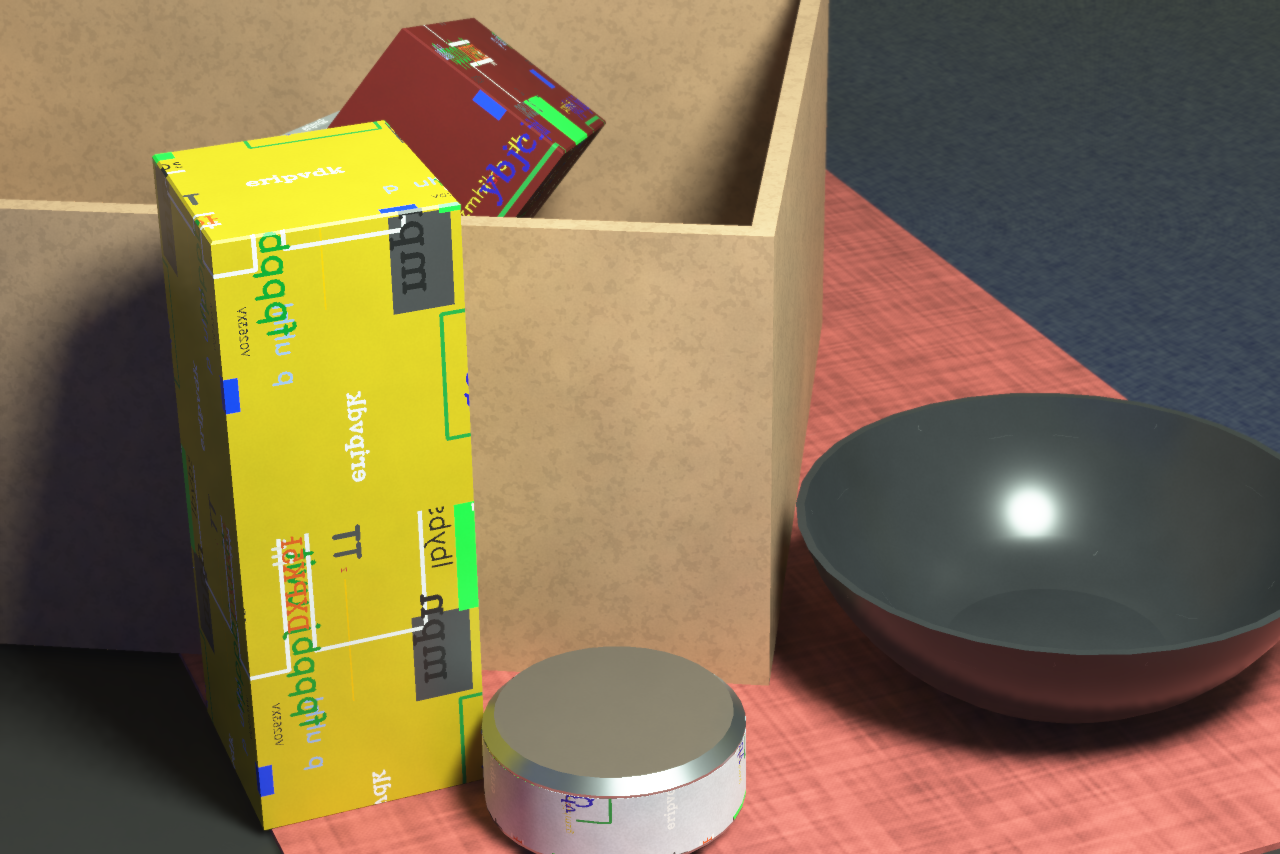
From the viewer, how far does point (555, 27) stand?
3.813ft

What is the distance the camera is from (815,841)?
872 millimetres

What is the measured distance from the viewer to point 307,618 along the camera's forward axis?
852mm

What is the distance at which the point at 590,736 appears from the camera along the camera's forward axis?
0.864 meters

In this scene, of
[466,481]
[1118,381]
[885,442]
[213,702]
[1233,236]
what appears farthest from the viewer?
[1233,236]

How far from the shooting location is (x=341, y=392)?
823 mm

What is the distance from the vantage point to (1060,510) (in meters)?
1.019

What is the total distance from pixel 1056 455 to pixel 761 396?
168 millimetres

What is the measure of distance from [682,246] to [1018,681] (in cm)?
17.7

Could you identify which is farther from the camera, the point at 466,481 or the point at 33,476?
the point at 33,476

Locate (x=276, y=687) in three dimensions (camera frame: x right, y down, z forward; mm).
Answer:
(-114, 82, 859)

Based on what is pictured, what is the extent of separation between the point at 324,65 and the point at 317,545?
393 millimetres

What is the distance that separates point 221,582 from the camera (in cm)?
87.0

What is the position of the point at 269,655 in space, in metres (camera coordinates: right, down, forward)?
(-0.115, 0.071, 0.853)

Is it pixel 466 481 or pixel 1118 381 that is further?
pixel 1118 381

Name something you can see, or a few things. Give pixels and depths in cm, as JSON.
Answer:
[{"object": "bowl", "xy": [1052, 550], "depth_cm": 101.4}, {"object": "box", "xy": [326, 464], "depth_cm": 83.1}]

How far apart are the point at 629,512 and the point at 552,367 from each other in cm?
5.9

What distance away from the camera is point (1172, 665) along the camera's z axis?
0.870 metres
